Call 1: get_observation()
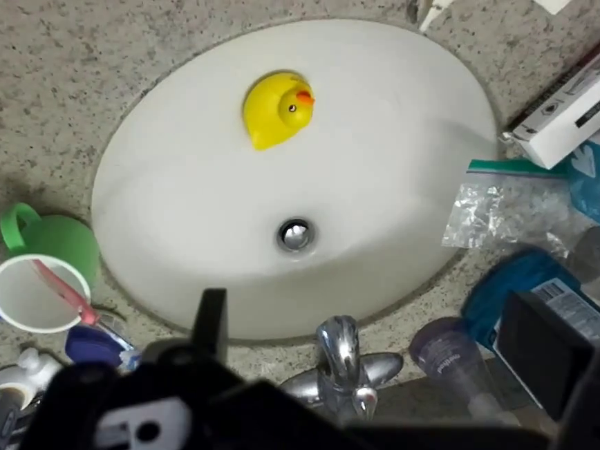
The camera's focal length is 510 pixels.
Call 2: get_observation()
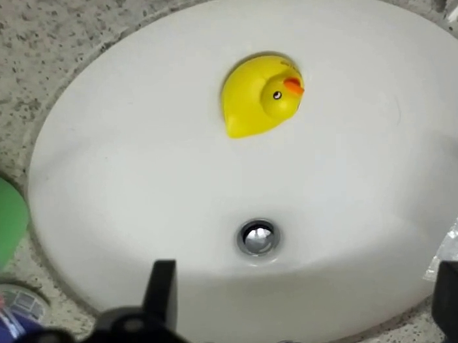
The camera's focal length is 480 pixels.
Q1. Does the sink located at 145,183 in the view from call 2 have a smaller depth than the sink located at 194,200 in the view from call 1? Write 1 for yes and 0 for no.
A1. 1

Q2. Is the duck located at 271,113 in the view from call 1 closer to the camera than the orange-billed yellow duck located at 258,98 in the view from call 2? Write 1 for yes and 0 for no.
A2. 0

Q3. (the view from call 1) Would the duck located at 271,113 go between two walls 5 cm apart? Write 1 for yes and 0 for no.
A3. 0

